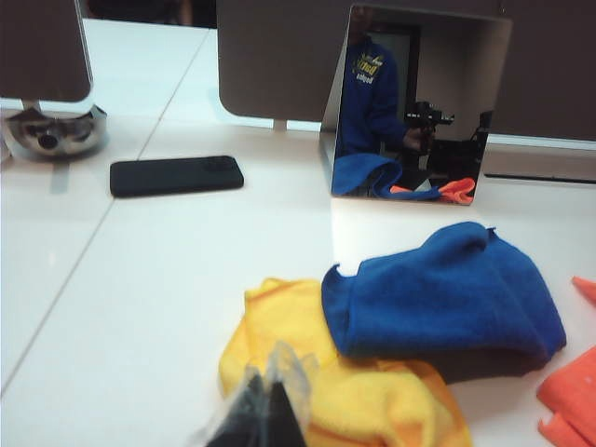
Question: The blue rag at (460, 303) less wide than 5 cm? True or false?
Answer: false

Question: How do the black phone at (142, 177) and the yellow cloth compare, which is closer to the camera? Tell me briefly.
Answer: The yellow cloth, it seems.

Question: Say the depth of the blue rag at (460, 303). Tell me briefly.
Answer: It's about 32 cm away.

